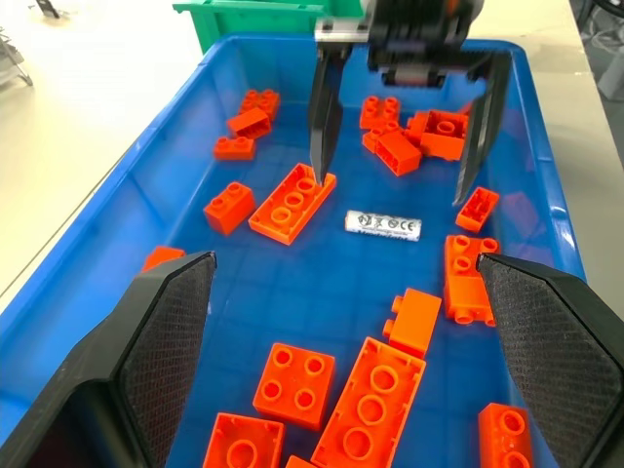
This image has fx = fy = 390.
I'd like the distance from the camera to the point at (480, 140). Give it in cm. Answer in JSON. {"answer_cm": 19.9}
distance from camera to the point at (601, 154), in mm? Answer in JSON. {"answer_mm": 280}
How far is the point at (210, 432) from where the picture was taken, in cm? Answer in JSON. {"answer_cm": 17.7}
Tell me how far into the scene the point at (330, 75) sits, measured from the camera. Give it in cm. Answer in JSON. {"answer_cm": 21.9}
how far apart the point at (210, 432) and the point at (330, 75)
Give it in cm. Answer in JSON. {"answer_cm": 19.7}
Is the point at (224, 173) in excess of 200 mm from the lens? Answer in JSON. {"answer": true}
